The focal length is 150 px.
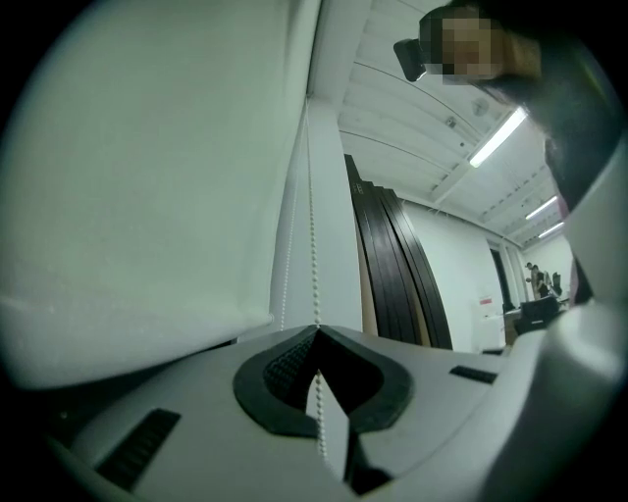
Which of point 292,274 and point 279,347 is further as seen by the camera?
point 292,274

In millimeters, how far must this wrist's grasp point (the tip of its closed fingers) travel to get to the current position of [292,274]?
206

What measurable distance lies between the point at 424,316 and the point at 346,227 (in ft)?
1.715

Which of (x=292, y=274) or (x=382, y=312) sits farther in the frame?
(x=382, y=312)

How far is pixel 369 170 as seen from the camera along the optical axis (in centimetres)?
177.2

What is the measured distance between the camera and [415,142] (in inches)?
51.81

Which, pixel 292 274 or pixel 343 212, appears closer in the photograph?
pixel 292 274

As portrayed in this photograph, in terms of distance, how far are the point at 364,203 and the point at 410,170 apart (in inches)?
74.91

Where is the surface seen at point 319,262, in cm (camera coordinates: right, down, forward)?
(1.1, 2.4, 33.1)

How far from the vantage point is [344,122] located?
3.980ft

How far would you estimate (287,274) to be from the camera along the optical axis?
1.004 ft

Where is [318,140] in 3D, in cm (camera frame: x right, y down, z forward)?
(1.6, -48.0, 55.0)

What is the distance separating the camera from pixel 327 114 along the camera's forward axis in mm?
725

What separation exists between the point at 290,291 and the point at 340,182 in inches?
14.79

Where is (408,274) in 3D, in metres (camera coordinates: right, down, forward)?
(0.407, 0.096, 0.575)

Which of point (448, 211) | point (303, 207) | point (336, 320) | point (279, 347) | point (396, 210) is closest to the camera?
point (279, 347)

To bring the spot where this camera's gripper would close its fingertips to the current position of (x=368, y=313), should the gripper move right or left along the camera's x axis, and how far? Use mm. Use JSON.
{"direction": "right", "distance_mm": 141}

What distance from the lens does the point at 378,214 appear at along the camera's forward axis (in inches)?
26.34

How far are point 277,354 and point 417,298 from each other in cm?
67.4

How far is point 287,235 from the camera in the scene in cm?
34.0

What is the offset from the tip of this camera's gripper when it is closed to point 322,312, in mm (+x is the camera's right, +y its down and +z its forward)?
(8, 71, 181)

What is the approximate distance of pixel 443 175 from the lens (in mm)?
1667

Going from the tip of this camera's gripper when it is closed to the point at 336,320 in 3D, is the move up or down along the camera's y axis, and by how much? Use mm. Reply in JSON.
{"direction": "down", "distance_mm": 89}

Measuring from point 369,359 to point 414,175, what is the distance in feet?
8.244

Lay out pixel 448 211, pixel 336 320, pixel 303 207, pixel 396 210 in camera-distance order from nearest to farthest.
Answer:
1. pixel 336 320
2. pixel 303 207
3. pixel 396 210
4. pixel 448 211

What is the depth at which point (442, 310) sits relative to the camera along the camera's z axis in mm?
530

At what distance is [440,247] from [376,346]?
2.748 metres
